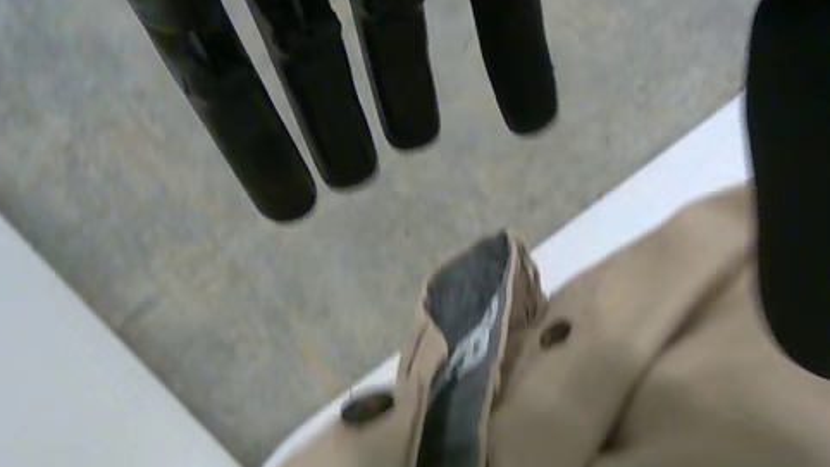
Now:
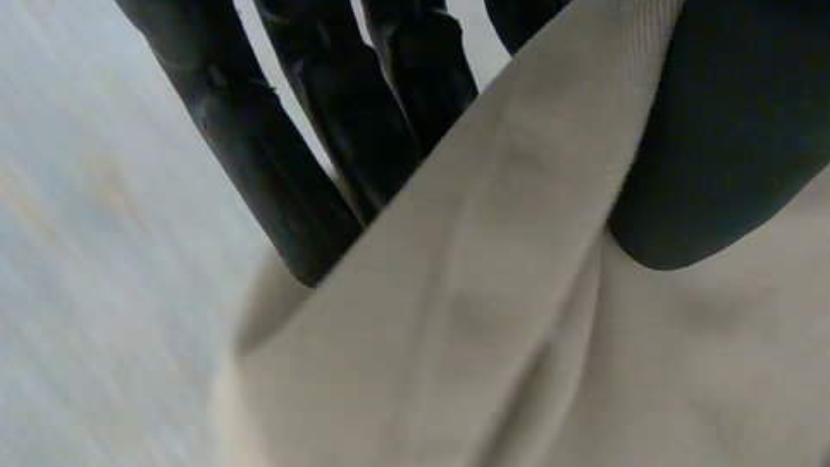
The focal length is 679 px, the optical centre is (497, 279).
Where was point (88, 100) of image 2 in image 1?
out of view
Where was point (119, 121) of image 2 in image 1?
out of view
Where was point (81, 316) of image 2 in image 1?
out of view
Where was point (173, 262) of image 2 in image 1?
out of view
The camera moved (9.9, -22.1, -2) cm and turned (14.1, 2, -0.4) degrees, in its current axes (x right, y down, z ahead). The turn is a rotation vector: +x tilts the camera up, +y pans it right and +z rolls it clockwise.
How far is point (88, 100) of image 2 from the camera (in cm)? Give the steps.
Same point in image 1: out of view, so can't triangulate
Depth by eye ≈ 48.0 cm
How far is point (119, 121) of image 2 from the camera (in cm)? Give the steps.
Same point in image 1: out of view, so can't triangulate
Depth by eye ≈ 48.7 cm
